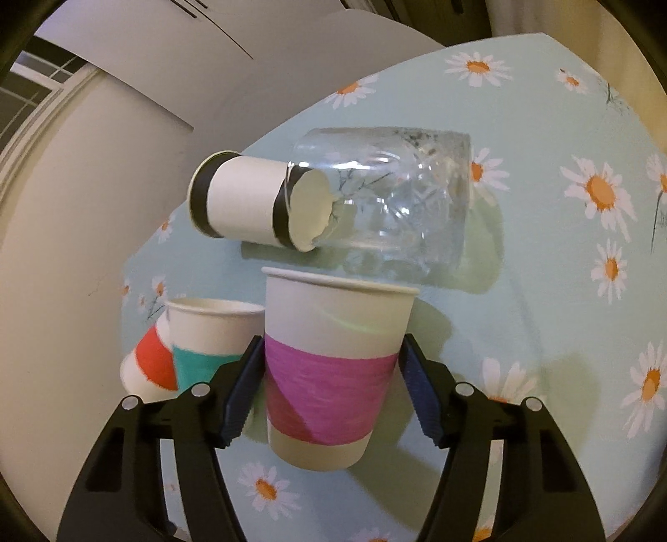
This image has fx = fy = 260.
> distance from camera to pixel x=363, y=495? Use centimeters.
12.2 cm
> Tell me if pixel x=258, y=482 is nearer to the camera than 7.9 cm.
no
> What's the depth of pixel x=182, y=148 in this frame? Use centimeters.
102.7 cm
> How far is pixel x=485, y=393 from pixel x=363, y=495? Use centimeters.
10.4 cm
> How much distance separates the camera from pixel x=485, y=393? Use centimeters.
10.9 cm
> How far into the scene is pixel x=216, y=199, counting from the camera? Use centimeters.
15.4 cm
